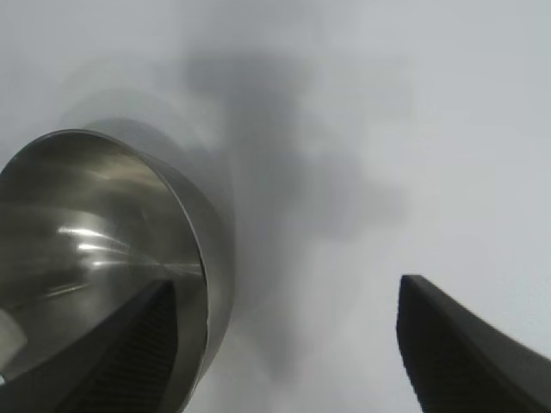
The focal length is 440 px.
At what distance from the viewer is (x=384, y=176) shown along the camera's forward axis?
0.25 metres

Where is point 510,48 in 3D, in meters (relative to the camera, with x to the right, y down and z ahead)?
(0.122, -0.077, 0.233)

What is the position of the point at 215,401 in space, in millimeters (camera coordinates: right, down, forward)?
(-40, 133, 288)

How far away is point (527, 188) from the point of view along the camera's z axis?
0.750 feet

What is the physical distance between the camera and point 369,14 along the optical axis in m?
0.26

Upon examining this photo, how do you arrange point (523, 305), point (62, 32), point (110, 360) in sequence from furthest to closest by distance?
1. point (62, 32)
2. point (523, 305)
3. point (110, 360)

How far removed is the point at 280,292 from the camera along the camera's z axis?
0.899 ft

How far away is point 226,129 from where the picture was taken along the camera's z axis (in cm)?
28.5

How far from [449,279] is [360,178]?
7.3 centimetres

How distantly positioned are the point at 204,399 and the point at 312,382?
7.7cm

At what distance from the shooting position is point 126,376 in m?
0.09

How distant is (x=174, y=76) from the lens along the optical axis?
0.979 ft

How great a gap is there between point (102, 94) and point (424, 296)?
28.6cm

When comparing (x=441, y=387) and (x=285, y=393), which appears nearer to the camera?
(x=441, y=387)

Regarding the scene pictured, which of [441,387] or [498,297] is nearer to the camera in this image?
[441,387]

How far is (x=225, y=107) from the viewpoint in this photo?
285mm

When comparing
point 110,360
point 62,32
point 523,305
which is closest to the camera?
point 110,360

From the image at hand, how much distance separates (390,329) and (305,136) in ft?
0.40

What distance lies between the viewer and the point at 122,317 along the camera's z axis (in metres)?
0.10

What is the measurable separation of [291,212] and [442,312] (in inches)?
7.04

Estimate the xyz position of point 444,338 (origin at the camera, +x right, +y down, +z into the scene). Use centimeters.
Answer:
(3.5, 3.0, 9.3)

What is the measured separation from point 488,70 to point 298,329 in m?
0.18

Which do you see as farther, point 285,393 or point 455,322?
point 285,393
